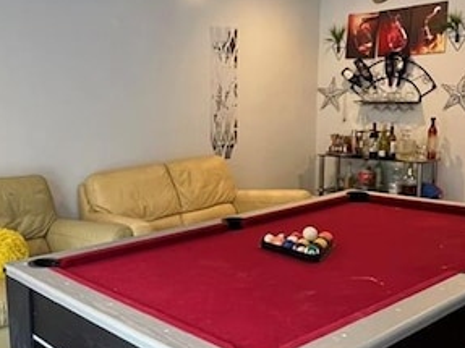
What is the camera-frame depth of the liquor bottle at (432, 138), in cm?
473.0
